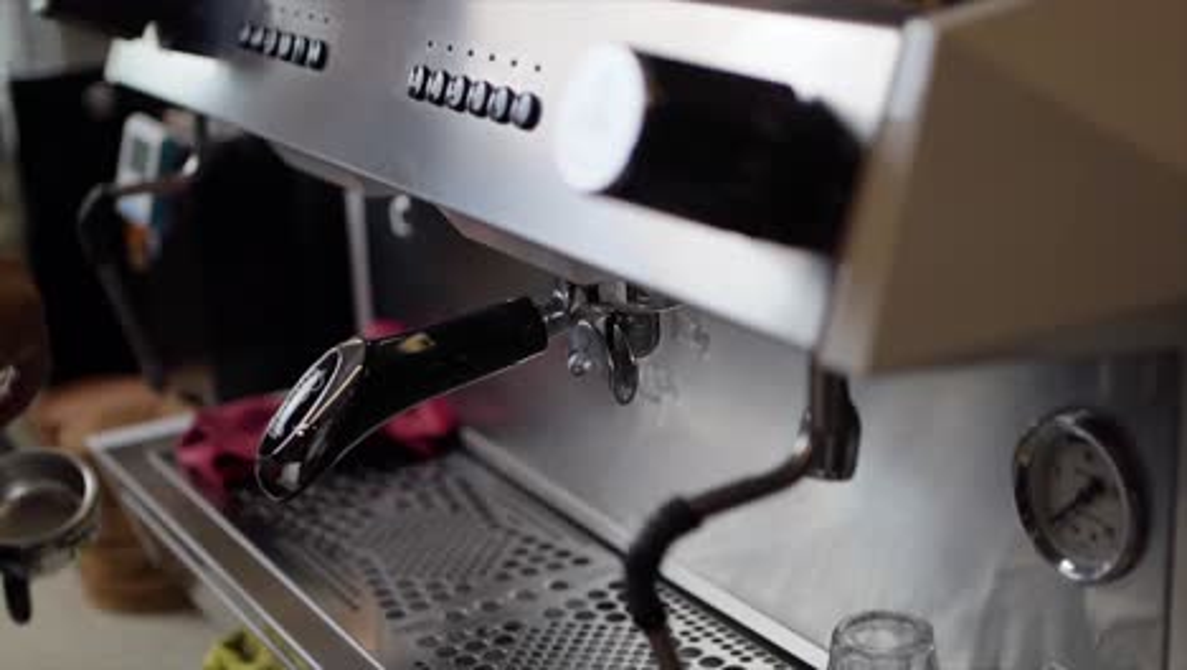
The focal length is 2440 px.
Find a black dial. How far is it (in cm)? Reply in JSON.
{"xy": [706, 145], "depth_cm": 74.3}
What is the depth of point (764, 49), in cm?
77.2
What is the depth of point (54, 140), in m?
1.522
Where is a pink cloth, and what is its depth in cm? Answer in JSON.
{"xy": [249, 420], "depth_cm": 131.9}
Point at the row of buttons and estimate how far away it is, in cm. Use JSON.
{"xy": [475, 97], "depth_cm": 87.8}
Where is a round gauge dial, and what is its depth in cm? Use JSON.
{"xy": [1081, 496], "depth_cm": 89.0}
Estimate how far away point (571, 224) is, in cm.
82.0
